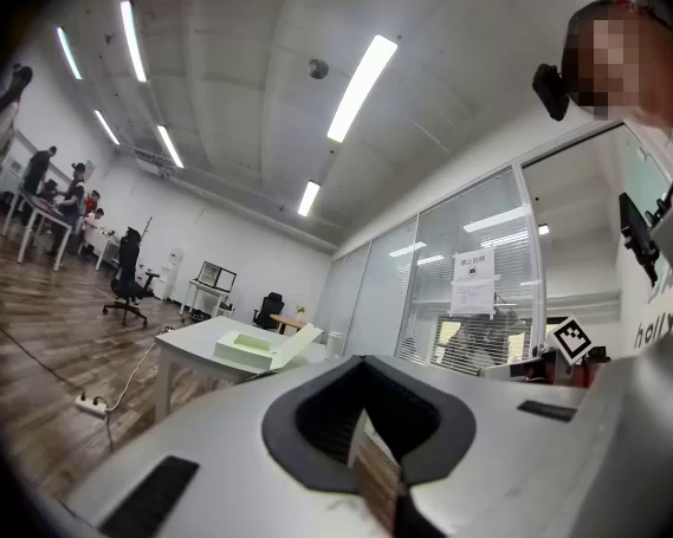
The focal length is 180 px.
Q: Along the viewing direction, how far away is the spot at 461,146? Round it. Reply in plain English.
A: About 5 feet from the camera.
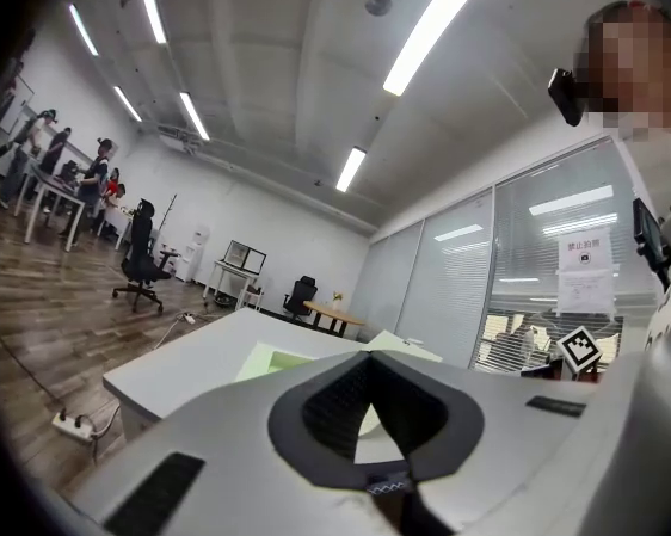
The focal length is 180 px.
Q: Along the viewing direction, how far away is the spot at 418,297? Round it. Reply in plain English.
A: About 6 feet from the camera.
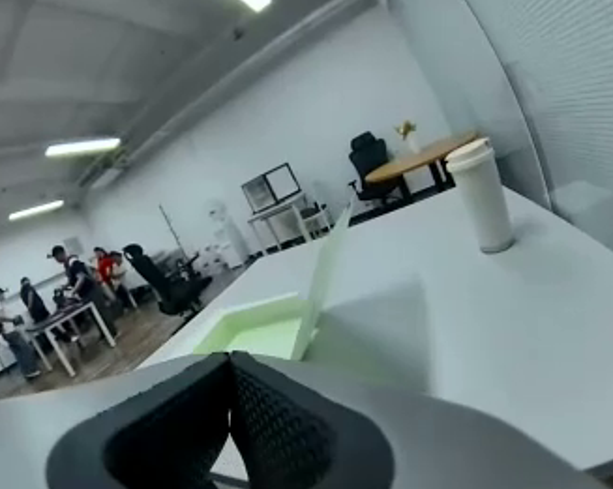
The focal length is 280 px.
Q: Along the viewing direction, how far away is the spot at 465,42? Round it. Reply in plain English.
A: About 5 feet from the camera.
